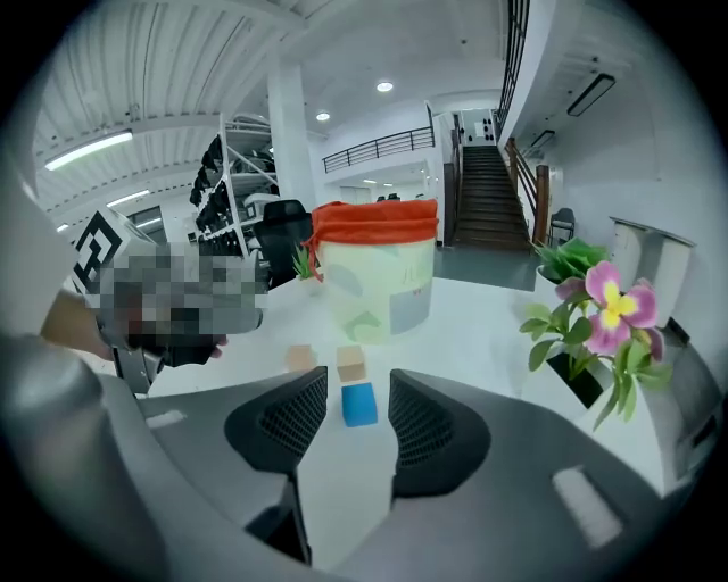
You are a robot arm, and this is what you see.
how about the blue block located at <358, 405>, is it farther than 30 centimetres from the camera
[A] No
[B] Yes

A

Camera-to-point at <339, 190> range?
[A] 150 centimetres
[B] 289 centimetres
[C] 557 centimetres

C

Can you tell how far the point at <444, 312> is from the camera?
[A] 29 centimetres
[B] 45 centimetres

A

Next, the distance between the point at <339, 190> and the blue block located at <358, 405>.
[A] 1347 centimetres
[B] 650 centimetres
[C] 313 centimetres
[D] 151 centimetres

B

